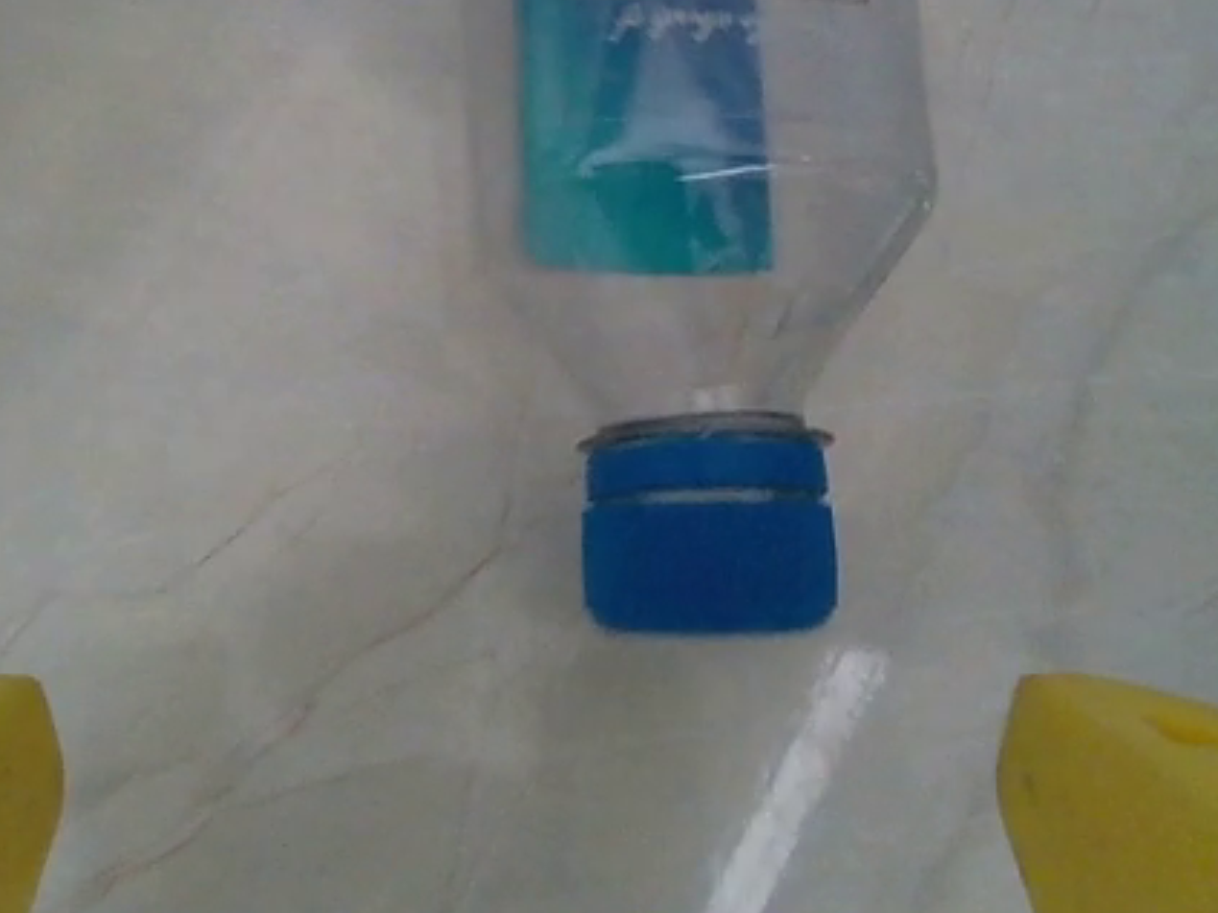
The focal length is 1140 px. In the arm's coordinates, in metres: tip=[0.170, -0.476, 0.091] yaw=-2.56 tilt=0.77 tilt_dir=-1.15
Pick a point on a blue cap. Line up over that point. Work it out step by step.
Blue cap: pixel (704, 528)
Spot straight below the gripper: (452, 709)
Offset right in the picture ≈ 0.025 m
Offset up in the picture ≈ 0.021 m
Picture right, in the arm's axes = (cos(yaw), sin(yaw)) = (cos(-2.56), sin(-2.56)) = (-0.836, -0.549)
Picture up, in the arm's axes = (-sin(yaw), cos(yaw)) = (0.549, -0.836)
Move = offset right · picture right + offset up · picture up = 0.025 · (-0.836, -0.549) + 0.021 · (0.549, -0.836) = (-0.009, -0.031) m
New position = tip + move = (0.170, -0.476) + (-0.009, -0.031) = (0.161, -0.507) m
Length of the move = √((-0.009)² + (-0.031)²) = 0.032 m
Lined up before moving (within 0.02 m)? 0.032 ≥ 0.02, so no
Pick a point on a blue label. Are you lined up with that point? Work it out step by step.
Blue label: pixel (646, 168)
Spot straight below the gripper: (452, 709)
Offset right in the picture ≈ 0.017 m
Offset up in the picture ≈ 0.061 m
Picture right, in the arm's axes = (cos(yaw), sin(yaw)) = (cos(-2.56), sin(-2.56)) = (-0.836, -0.549)
Picture up, in the arm's axes = (-sin(yaw), cos(yaw)) = (0.549, -0.836)
Move = offset right · picture right + offset up · picture up = 0.017 · (-0.836, -0.549) + 0.061 · (0.549, -0.836) = (0.019, -0.060) m
New position = tip + move = (0.170, -0.476) + (0.019, -0.060) = (0.189, -0.536) m
Length of the move = √(0.019² + (-0.060)²) = 0.063 m
Lined up (within 0.02 m)? 0.063 ≥ 0.02, so no
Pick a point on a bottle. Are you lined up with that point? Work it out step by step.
Bottle: pixel (704, 145)
Spot straight below the gripper: (452, 709)
Offset right in the picture ≈ 0.023 m
Offset up in the picture ≈ 0.063 m
Picture right, in the arm's axes = (cos(yaw), sin(yaw)) = (cos(-2.56), sin(-2.56)) = (-0.836, -0.549)
Picture up, in the arm's axes = (-sin(yaw), cos(yaw)) = (0.549, -0.836)
Move = offset right · picture right + offset up · picture up = 0.023 · (-0.836, -0.549) + 0.063 · (0.549, -0.836) = (0.015, -0.065) m
New position = tip + move = (0.170, -0.476) + (0.015, -0.065) = (0.185, -0.541) m
Length of the move = √(0.015² + (-0.065)²) = 0.067 m
Lined up (within 0.02 m)? 0.067 ≥ 0.02, so no
